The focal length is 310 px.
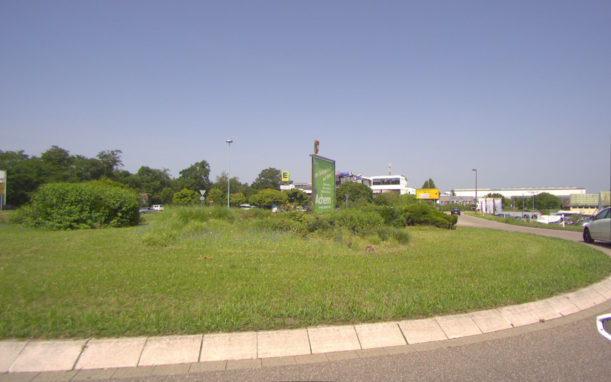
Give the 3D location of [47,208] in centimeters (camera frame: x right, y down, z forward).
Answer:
(-951, 53, 1144)

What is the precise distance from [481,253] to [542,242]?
14.9 ft

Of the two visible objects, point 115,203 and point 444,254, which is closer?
point 444,254

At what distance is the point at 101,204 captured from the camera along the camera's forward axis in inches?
487

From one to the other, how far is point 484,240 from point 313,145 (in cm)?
795

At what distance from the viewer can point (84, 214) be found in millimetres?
11955

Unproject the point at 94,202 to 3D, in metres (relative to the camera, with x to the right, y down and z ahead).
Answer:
(-8.35, 0.33, 12.24)

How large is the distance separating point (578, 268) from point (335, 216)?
6155mm

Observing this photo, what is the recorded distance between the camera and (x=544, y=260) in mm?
6864

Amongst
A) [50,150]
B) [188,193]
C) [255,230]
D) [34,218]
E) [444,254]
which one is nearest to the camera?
[444,254]

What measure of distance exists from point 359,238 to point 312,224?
1750 mm

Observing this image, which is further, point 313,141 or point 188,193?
point 188,193

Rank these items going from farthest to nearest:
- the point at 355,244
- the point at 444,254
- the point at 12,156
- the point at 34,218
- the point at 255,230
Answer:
the point at 12,156
the point at 34,218
the point at 255,230
the point at 355,244
the point at 444,254

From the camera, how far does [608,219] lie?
11836mm

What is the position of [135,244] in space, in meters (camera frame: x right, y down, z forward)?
(-3.89, 1.11, 7.08)

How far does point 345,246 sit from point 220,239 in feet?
10.0

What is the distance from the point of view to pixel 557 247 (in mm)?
8686

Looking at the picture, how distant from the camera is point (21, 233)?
897 cm

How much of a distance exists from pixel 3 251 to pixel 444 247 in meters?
9.95

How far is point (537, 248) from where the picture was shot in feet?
28.8

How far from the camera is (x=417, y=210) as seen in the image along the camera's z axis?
1635cm

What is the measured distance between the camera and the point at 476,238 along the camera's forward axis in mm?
10428

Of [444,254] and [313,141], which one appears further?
[313,141]
